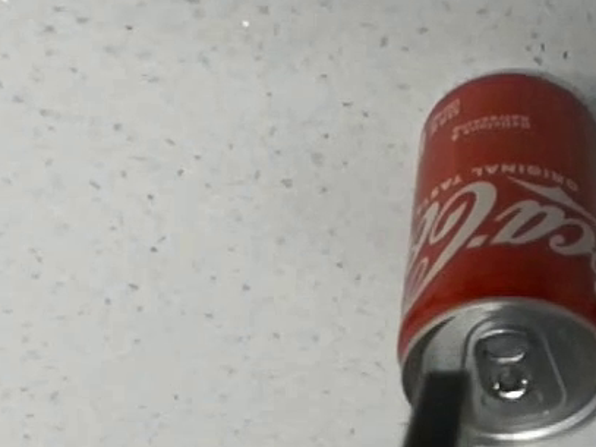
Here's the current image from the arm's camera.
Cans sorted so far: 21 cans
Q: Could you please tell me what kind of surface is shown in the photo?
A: A pale, speckled, flat surface
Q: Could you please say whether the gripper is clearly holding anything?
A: No, it isn't clearly holding anything, though a dark, blurry tip at the bottom edge overlaps the can in view.
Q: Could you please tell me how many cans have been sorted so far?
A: 21 cans
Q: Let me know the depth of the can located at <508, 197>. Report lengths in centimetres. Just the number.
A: 27.6
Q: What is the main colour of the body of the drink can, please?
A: The body of the can is mainly red.
